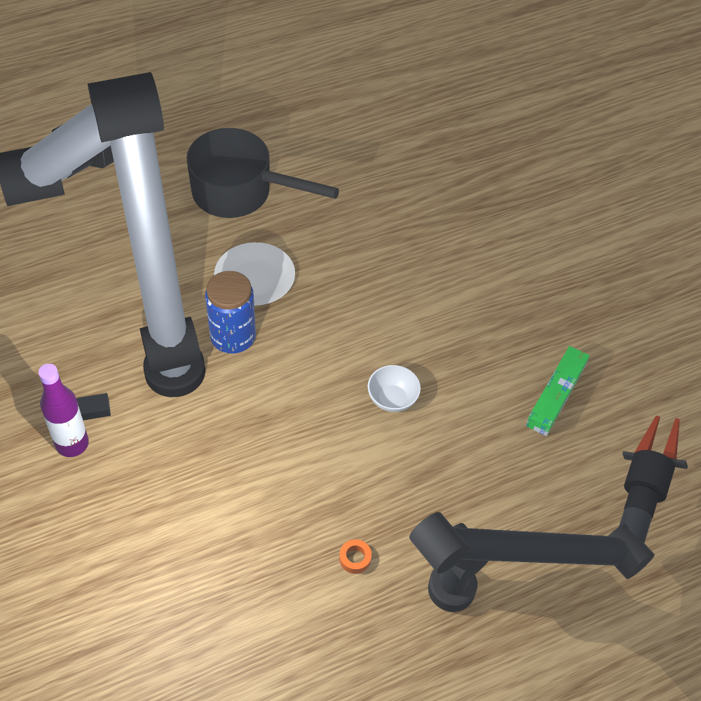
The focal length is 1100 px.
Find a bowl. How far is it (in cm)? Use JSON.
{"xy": [394, 388], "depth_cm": 207.4}
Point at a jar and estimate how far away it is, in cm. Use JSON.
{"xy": [230, 312], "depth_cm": 199.8}
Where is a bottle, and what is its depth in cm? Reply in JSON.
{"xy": [62, 413], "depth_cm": 185.6}
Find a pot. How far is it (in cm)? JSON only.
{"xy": [235, 167], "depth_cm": 238.2}
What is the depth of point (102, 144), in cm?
166.2
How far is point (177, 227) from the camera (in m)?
2.285
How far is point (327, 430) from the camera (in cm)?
202.1
